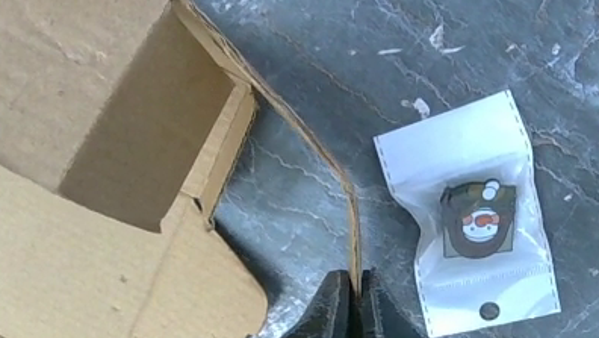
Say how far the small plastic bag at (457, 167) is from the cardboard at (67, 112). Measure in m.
That's roughly 0.128m.
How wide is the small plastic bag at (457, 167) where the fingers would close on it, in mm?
About 43mm across.
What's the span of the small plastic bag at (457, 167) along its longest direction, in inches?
Looks like 3.2in.
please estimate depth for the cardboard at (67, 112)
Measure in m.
It's roughly 0.119m from the lens.
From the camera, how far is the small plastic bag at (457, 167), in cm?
The depth is 20.7cm.
